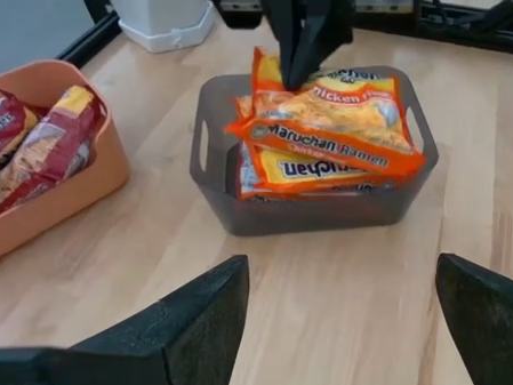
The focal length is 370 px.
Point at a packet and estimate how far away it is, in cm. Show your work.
Pixel: (53, 154)
Endpoints: (2, 212), (98, 102)
Apparent span = √((98 - 2)² + (212 - 102)²) = 146 px
True span ≈ 12.0 cm
Distance from the camera = focal length × true span / apparent span = 370 × 12.0 / 146 = 30.4 cm
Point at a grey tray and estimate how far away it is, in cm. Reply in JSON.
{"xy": [373, 209], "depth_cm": 32.2}
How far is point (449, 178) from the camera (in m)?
0.379
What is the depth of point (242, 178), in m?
0.305
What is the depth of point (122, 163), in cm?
35.9
